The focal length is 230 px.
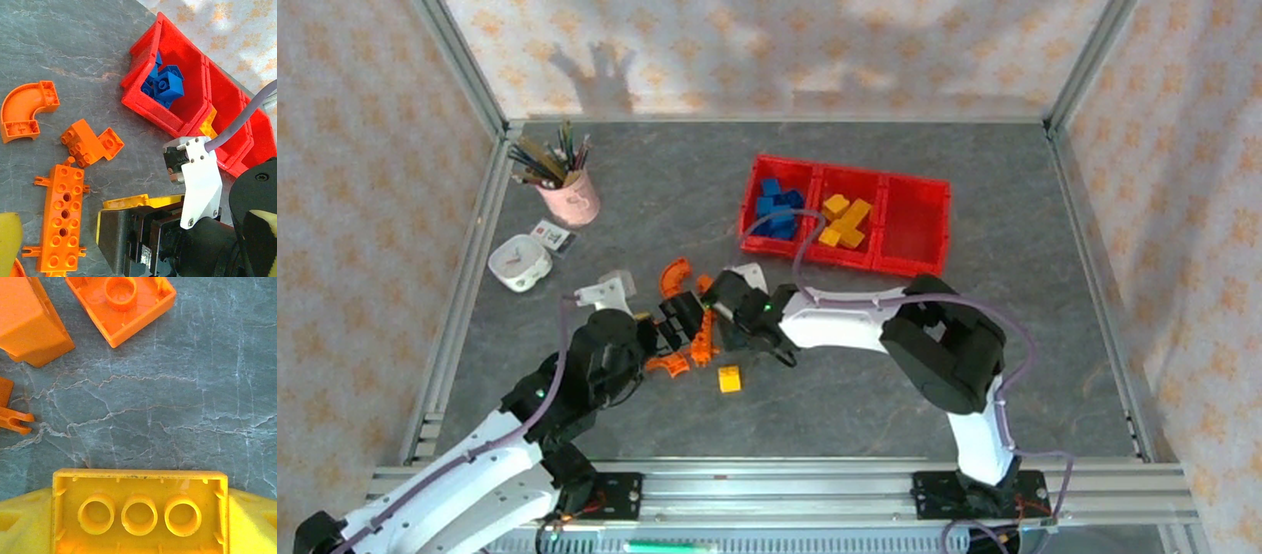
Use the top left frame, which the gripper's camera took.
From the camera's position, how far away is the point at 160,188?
33.4 cm

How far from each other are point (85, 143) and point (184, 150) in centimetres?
10.8

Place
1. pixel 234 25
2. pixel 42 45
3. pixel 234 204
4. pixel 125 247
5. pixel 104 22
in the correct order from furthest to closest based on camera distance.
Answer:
pixel 234 25 > pixel 104 22 > pixel 42 45 > pixel 125 247 > pixel 234 204

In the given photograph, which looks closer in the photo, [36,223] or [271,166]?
[271,166]

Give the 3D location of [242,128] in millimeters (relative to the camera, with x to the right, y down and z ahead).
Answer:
(193, -19, 431)

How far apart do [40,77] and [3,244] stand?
0.771 feet

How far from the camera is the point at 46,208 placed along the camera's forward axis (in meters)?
0.213

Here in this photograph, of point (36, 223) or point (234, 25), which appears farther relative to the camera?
point (234, 25)

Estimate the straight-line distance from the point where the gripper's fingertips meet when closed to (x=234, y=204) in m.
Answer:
0.055

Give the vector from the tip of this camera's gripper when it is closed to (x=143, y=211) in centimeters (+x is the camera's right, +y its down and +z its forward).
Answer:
(0.7, 2.6, 9.4)

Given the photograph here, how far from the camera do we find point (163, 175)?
1.144ft

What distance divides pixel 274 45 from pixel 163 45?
458 millimetres

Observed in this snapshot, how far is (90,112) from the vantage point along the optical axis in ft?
0.997

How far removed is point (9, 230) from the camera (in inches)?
3.34

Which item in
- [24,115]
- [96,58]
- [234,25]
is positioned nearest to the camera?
[24,115]

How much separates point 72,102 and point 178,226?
19.8 centimetres

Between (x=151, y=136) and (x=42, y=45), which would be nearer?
(x=42, y=45)

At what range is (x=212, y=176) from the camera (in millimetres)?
205

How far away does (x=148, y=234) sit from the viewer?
0.602 feet

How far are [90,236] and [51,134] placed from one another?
0.120m

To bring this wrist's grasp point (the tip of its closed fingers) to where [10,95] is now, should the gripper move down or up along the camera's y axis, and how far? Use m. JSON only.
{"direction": "up", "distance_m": 0.080}

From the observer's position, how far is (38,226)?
210 millimetres

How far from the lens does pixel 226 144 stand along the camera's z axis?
43.7cm

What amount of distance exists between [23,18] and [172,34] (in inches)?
9.43

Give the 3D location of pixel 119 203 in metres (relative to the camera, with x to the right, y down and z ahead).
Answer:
(-0.021, 0.071, 0.248)

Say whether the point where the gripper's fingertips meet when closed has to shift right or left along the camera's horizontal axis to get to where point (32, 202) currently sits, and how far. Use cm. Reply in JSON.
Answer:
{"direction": "left", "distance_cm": 9.9}

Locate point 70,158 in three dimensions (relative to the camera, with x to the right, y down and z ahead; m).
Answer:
(-0.073, 0.022, 0.238)
